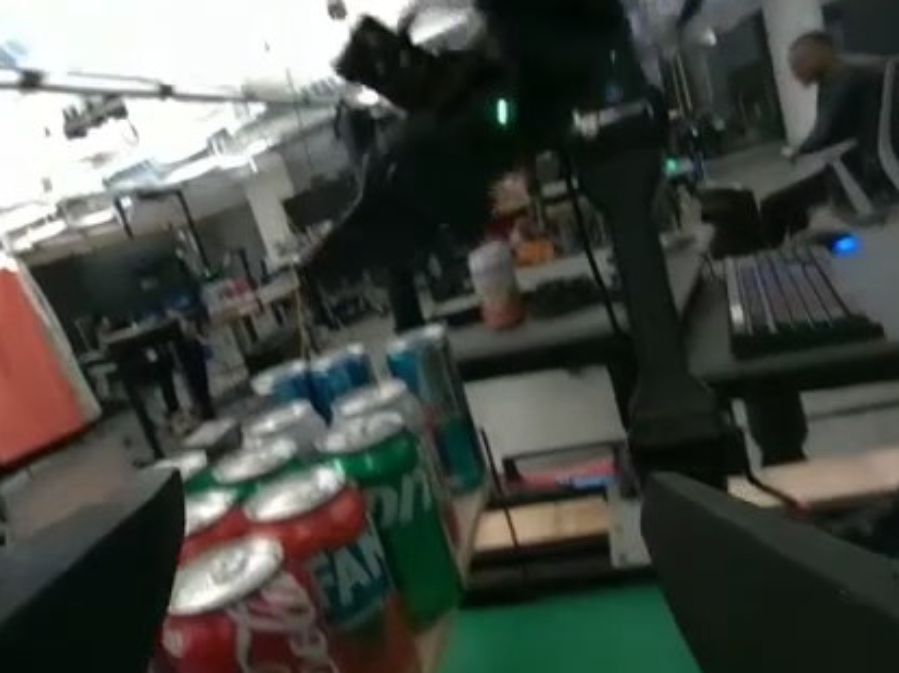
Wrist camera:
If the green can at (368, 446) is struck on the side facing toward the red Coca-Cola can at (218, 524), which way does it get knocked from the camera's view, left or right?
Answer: right
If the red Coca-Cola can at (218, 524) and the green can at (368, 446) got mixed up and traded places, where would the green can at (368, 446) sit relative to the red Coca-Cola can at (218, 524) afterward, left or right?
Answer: left
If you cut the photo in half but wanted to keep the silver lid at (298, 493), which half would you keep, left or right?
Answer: left
